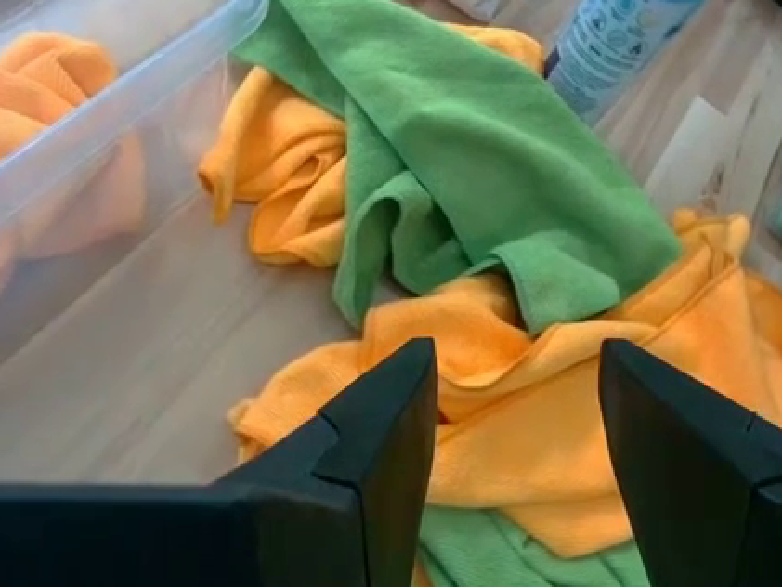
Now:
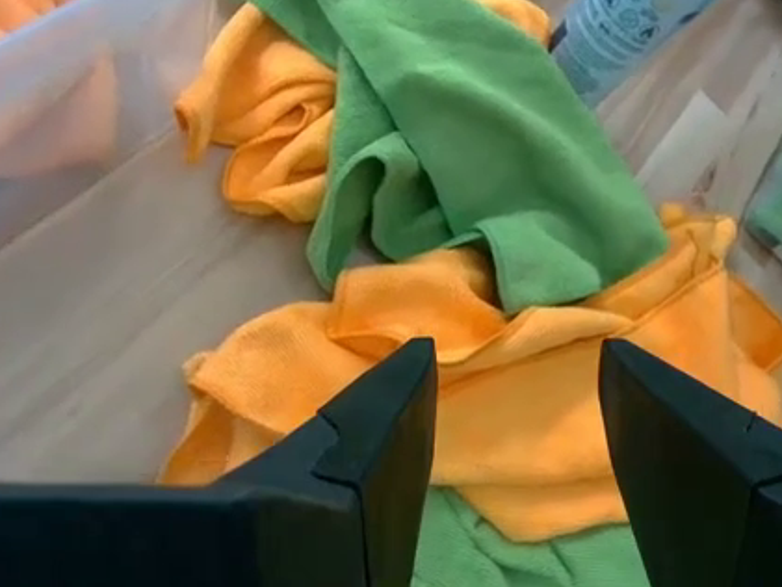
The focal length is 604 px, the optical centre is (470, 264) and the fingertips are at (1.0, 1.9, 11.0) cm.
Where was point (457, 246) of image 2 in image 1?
[477, 273]
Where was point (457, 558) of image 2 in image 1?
[509, 578]
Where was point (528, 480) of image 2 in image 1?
[570, 495]
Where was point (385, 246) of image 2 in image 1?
[407, 281]
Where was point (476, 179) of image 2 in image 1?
[487, 207]
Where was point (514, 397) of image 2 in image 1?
[548, 415]
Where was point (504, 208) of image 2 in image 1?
[517, 232]
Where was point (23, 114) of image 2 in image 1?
[63, 196]
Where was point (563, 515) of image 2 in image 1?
[607, 527]
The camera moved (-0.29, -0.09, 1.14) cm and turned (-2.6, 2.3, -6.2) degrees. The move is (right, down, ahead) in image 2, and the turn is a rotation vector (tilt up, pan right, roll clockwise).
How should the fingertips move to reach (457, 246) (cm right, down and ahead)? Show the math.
Same point in image 1: (477, 273)
Lens distortion: small
Without the rotation = (477, 273) rotated by (2.6, -2.3, 6.2) degrees = (453, 245)
Disparity in x = 453 - 457 = -4 px, too small to triangulate
Depth by eye ≈ 35.1 cm
Right of the camera = (x - centre x) × depth / focal length = (457 - 470) × 35.1 / 604 = -0.8 cm
Down from the camera = (y - centre y) × depth / focal length = (246 - 264) × 35.1 / 604 = -1.0 cm
Offset = (right, down, depth) - fingertips = (-0.8, -1.0, 35.1) - (1.0, 1.9, 11.0) = (-1.8, -2.9, 24.1) cm
Between the fingers? no
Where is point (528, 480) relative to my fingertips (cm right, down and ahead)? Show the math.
Same point in image 1: (570, 495)
Lens distortion: small
Without the rotation = (570, 495) rotated by (2.6, -2.3, 6.2) degrees = (520, 471)
Disparity in y = 471 - 480 = -9 px, too small to triangulate
Depth by eye ≈ 32.0 cm
Right of the camera = (x - centre x) × depth / focal length = (528 - 470) × 32.0 / 604 = 3.1 cm
Down from the camera = (y - centre y) × depth / focal length = (480 - 264) × 32.0 / 604 = 11.4 cm
Offset = (right, down, depth) - fingertips = (3.1, 11.4, 32.0) - (1.0, 1.9, 11.0) = (2.1, 9.5, 21.0) cm
Between the fingers? no
